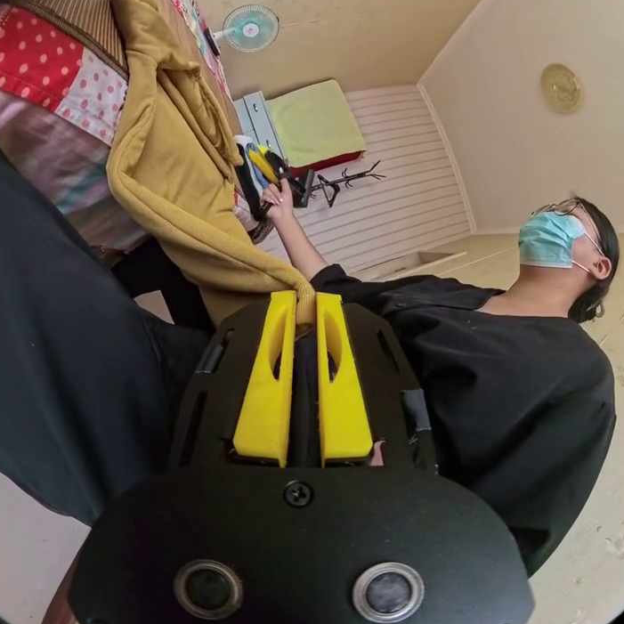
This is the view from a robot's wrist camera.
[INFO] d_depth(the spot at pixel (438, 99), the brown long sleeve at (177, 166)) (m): 1.96
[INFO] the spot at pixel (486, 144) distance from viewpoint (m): 2.06
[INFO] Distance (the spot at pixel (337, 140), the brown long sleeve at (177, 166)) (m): 2.64
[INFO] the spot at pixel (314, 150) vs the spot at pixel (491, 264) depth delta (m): 0.87
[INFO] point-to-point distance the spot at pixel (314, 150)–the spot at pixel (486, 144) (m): 2.03
